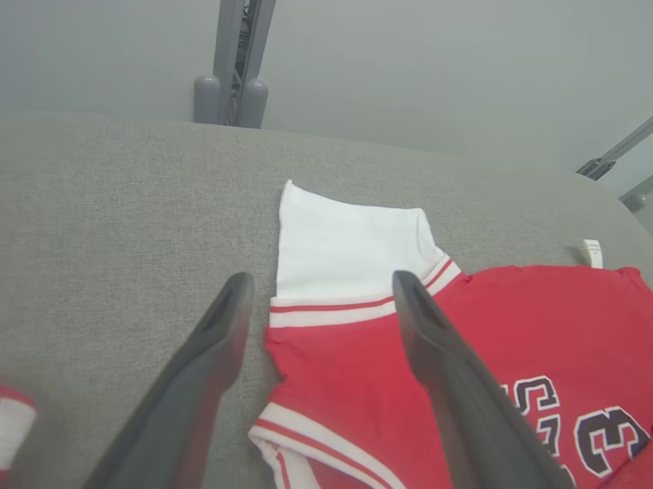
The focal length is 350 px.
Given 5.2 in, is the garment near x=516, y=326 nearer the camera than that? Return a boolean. false
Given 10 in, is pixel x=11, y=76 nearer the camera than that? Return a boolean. false
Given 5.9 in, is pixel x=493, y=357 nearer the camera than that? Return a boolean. false
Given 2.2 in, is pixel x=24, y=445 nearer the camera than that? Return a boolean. false
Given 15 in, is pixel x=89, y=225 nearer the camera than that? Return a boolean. true
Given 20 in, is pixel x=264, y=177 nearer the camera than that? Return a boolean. true
